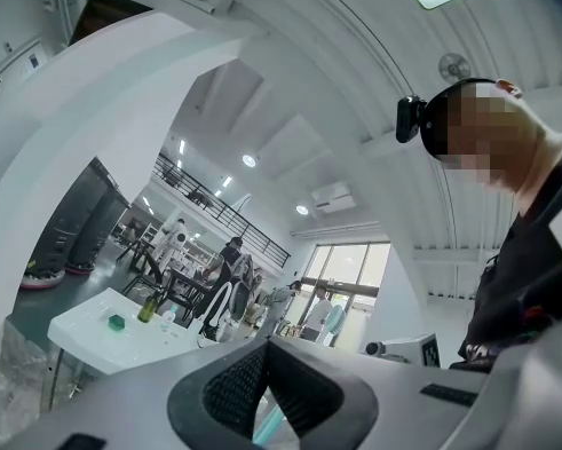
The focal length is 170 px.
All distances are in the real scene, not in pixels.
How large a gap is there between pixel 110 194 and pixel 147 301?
1.583m

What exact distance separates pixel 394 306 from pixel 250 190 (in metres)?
6.749

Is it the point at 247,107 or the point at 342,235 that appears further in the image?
the point at 342,235

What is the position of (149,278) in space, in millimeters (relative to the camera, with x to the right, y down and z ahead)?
(-1631, 629, 1726)

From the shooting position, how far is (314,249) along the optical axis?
7604 mm

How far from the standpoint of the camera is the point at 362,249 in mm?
6168

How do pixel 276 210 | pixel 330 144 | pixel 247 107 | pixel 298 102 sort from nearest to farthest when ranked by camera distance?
pixel 298 102, pixel 330 144, pixel 247 107, pixel 276 210

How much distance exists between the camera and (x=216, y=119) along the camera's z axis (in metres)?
5.961

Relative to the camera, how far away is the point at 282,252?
26.146 feet

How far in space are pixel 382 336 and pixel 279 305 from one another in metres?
2.981

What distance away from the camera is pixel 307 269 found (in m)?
7.251

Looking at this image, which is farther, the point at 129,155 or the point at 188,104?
the point at 188,104

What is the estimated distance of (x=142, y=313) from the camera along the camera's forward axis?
545 millimetres

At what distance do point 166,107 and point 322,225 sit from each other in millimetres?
6494

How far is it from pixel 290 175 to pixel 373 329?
596.8 centimetres

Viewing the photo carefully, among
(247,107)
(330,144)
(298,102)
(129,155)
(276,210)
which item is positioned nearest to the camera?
(298,102)

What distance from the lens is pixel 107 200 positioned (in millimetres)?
1322

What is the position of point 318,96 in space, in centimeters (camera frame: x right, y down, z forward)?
(36.2, -119.5, 145.4)

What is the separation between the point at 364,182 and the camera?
6.511 feet

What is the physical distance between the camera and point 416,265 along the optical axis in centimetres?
265.5

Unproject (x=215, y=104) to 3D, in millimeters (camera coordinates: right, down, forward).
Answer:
(-2243, -4442, 5521)

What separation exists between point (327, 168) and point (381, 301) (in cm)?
455.9
